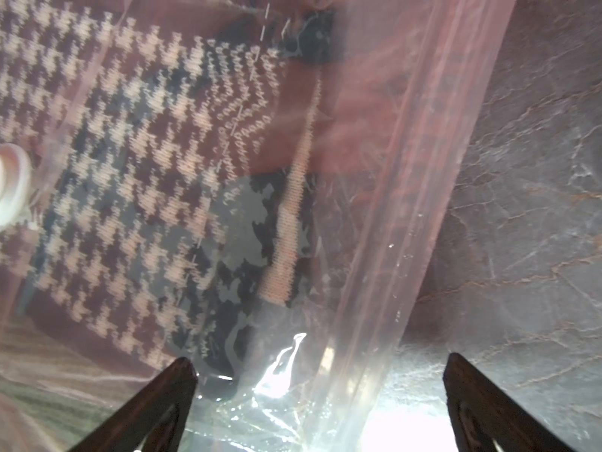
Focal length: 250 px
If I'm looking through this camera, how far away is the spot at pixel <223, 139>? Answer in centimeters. About 13.5 centimeters.
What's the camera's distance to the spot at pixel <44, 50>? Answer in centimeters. About 17.6 centimeters.
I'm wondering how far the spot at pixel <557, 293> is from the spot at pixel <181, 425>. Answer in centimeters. About 16.4 centimeters.
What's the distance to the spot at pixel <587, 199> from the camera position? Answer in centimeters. About 10.7 centimeters.
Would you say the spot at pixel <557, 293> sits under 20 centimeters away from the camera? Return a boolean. True
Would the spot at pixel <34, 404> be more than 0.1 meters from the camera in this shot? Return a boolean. True
